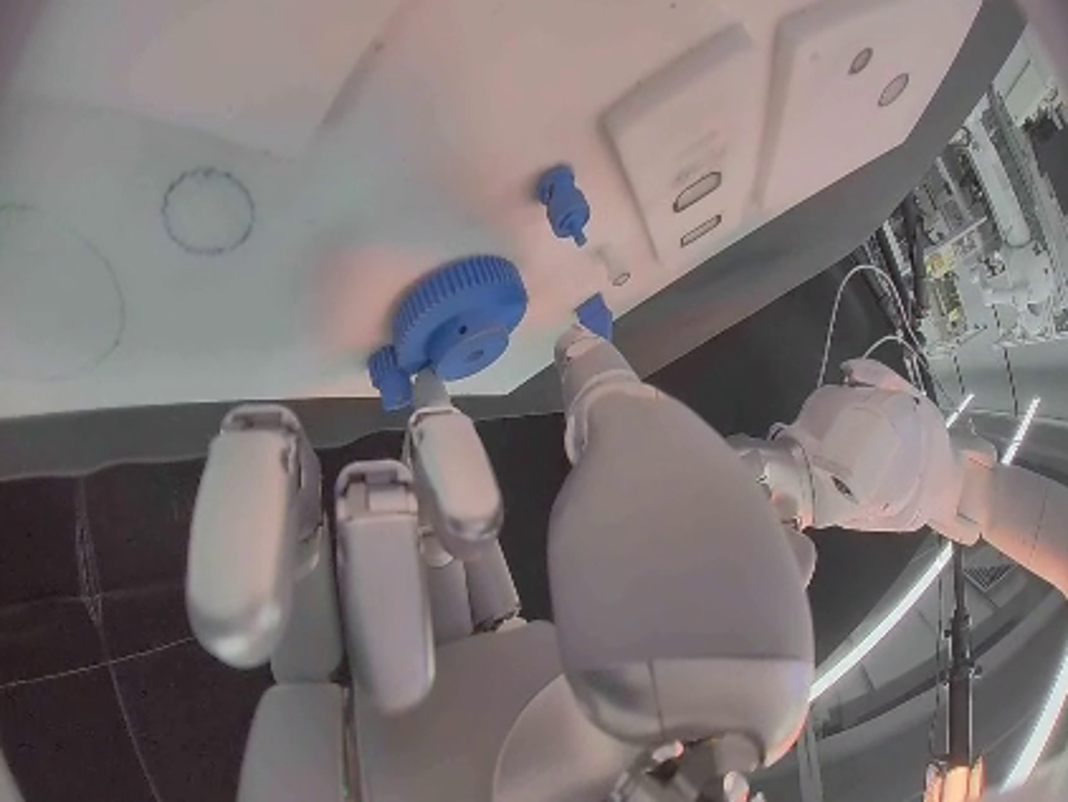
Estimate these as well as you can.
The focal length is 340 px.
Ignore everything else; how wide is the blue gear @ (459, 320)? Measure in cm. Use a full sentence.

To grasp the blue gear @ (459, 320), the gripper must open about 5.6 cm.

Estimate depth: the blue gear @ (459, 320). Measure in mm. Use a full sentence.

The blue gear @ (459, 320) lies at roughly 129 mm from the camera.

